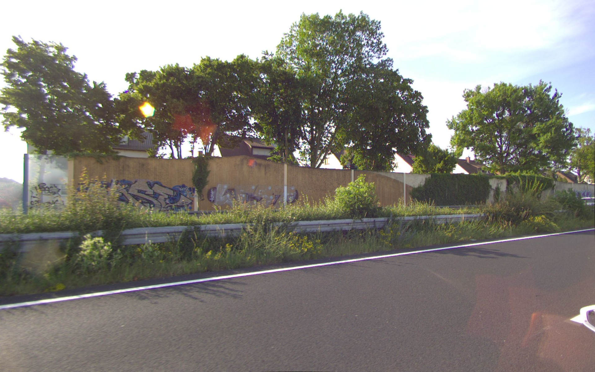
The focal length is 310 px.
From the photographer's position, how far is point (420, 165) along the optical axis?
36.0 meters

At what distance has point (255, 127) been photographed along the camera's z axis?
24717 millimetres

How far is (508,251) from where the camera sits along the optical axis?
744 cm

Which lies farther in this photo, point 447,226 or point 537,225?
point 537,225

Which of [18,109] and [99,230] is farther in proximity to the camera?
[18,109]

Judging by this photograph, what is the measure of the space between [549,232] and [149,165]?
18484 mm

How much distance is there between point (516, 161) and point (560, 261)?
4858 centimetres

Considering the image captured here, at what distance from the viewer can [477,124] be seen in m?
51.0

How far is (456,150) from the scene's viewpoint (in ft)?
156

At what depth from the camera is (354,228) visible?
851 cm

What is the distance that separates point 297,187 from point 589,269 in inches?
672

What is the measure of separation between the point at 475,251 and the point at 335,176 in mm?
16479

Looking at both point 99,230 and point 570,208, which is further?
point 570,208

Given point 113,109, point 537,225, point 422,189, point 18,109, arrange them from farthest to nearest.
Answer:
1. point 422,189
2. point 113,109
3. point 18,109
4. point 537,225

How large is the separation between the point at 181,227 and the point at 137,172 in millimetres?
12350

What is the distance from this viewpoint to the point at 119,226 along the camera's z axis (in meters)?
5.68

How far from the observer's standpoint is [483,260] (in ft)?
21.1

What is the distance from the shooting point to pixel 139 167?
54.9 ft

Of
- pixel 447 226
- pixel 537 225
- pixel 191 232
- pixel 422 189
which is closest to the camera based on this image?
pixel 191 232

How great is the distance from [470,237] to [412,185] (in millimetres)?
19261

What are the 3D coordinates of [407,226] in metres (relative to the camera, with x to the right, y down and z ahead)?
(3.14, 1.07, 8.88)

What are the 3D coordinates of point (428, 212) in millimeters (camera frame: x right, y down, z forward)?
(4289, 768, 10184)

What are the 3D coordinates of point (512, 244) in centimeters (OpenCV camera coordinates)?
(577, 148, 829)
